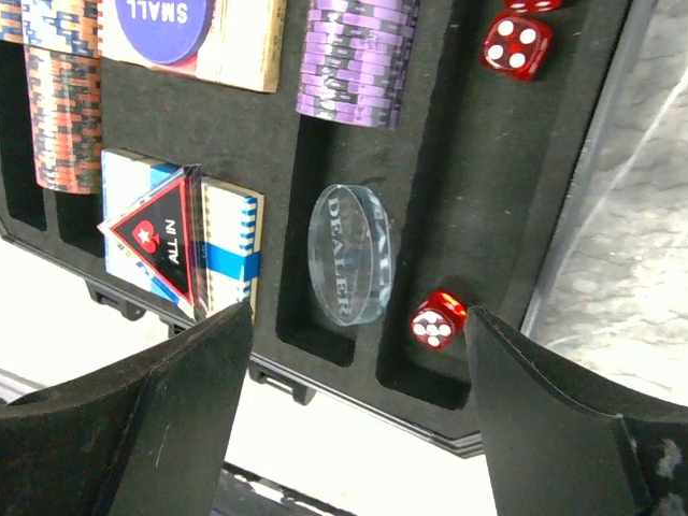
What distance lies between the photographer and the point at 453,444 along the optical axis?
192 millimetres

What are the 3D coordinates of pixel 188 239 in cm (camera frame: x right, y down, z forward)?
(-6.7, -0.8, 20.7)

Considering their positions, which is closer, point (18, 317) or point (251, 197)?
point (251, 197)

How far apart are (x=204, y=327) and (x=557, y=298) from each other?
0.541ft

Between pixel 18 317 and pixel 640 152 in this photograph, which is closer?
pixel 640 152

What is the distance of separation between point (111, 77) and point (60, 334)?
0.323 metres

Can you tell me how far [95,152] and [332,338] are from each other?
0.152 m

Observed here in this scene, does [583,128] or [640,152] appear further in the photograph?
[640,152]

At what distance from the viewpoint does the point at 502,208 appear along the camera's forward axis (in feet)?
0.582

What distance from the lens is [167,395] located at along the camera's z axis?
0.301ft

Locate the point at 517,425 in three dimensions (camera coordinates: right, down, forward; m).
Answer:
(0.035, 0.034, 0.092)

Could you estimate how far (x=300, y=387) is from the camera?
0.227 m

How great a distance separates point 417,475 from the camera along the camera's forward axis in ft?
0.971

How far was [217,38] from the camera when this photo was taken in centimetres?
18.1

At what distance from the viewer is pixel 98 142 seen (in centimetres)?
24.1

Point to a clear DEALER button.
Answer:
[349, 253]

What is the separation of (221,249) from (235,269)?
1.1 cm

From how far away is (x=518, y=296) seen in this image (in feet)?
0.533
